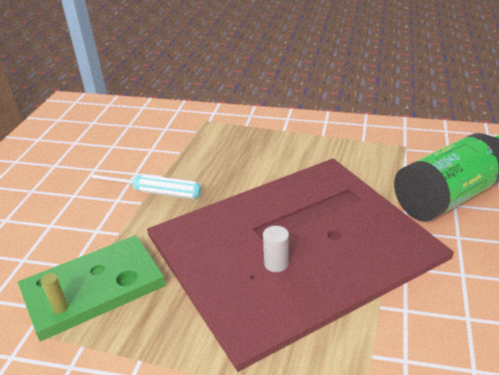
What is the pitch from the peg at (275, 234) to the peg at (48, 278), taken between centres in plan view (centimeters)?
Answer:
17.9
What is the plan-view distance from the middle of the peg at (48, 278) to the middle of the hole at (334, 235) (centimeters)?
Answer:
24.1
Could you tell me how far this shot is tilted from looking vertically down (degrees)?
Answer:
53
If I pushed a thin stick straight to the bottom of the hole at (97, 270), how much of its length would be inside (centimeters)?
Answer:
0.3
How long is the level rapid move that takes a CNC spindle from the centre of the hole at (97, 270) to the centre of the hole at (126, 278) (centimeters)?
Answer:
2.9
